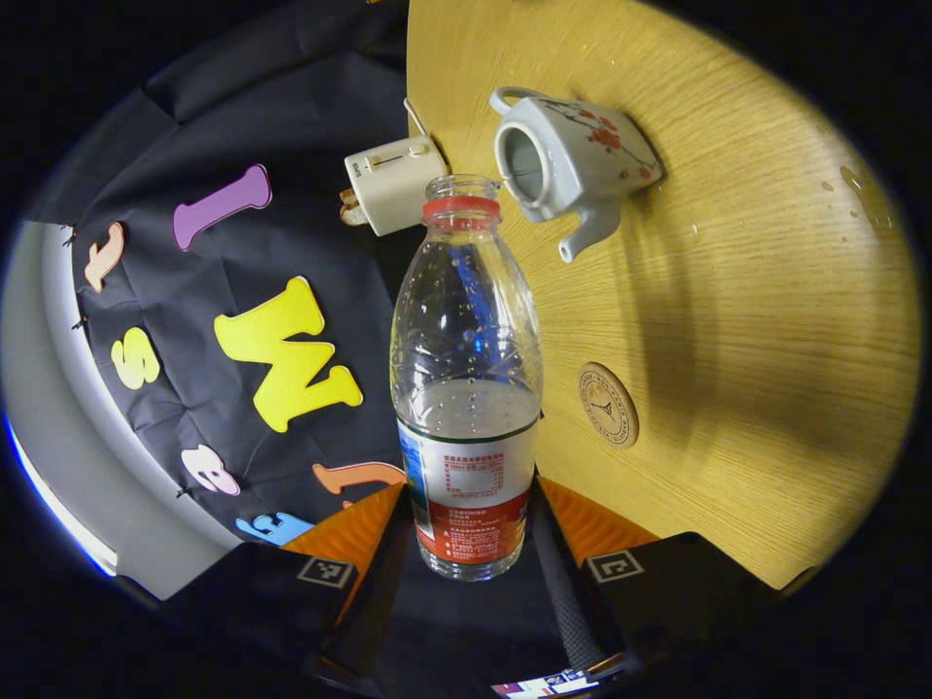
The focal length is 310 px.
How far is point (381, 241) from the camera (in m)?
0.622
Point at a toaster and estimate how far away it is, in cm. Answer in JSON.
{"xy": [393, 180], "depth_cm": 38.2}
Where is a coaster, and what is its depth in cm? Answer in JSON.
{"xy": [608, 404], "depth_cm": 31.6}
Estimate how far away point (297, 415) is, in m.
0.647
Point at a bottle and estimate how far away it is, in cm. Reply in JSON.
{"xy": [465, 387], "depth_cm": 9.6}
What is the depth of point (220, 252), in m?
0.549
